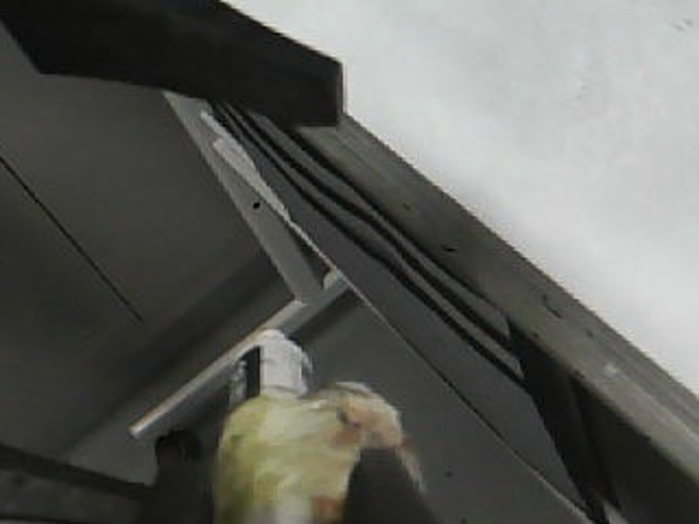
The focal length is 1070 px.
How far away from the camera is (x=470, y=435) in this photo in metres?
1.300

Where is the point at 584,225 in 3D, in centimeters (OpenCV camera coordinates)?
(6.9, -1.1, 32.0)

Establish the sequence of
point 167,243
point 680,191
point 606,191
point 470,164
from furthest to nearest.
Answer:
point 167,243 → point 470,164 → point 606,191 → point 680,191

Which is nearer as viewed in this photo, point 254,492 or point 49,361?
point 254,492

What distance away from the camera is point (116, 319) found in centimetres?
136.9

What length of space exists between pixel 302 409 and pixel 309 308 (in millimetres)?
1314

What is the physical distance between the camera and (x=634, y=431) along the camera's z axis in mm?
316

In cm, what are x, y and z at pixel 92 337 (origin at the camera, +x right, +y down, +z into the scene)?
(-33.3, 9.8, 136.9)

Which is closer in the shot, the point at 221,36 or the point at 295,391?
the point at 295,391

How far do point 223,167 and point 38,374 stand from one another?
41.0cm

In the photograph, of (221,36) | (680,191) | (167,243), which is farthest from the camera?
(167,243)

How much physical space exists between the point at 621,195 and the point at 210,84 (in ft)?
0.512

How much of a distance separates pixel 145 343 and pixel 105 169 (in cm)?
30.5

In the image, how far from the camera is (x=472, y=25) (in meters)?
0.348

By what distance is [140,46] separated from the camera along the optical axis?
0.625 ft

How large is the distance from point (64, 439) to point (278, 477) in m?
1.442

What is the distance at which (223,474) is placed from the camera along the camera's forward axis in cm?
10.9

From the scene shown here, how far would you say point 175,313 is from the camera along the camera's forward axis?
1.414 m

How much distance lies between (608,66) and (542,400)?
0.312 metres

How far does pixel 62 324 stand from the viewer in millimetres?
1332

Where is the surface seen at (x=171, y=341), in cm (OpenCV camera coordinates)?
(-24.2, 10.9, 144.3)

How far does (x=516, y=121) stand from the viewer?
0.337 m

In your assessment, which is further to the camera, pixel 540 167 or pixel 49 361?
pixel 49 361
